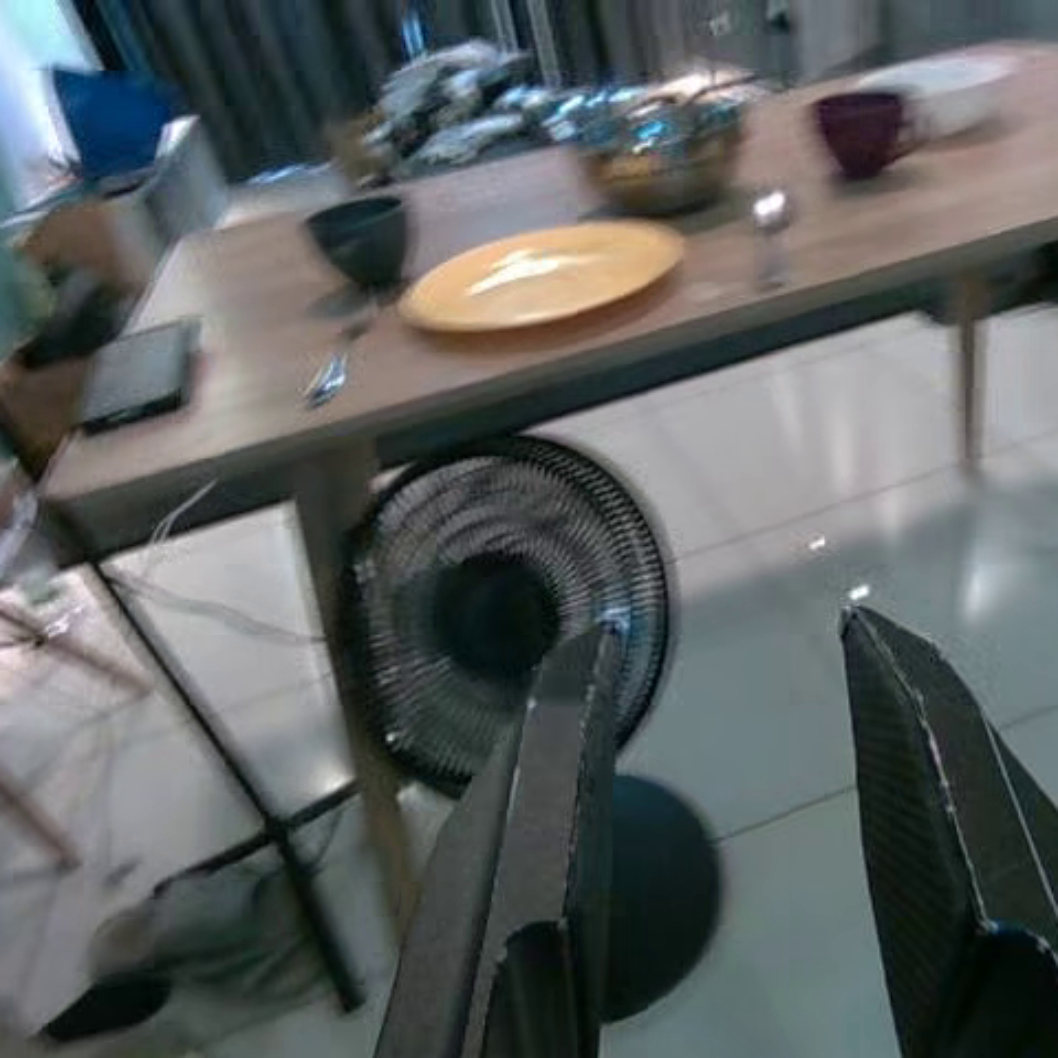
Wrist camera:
For the maroon ceramic mug, the width is eight centimetres.
The range from the camera to the spoon located at x=772, y=210 is seventy-four centimetres.
From the viewpoint of this photo, the white bowl is eighty-eight centimetres away.
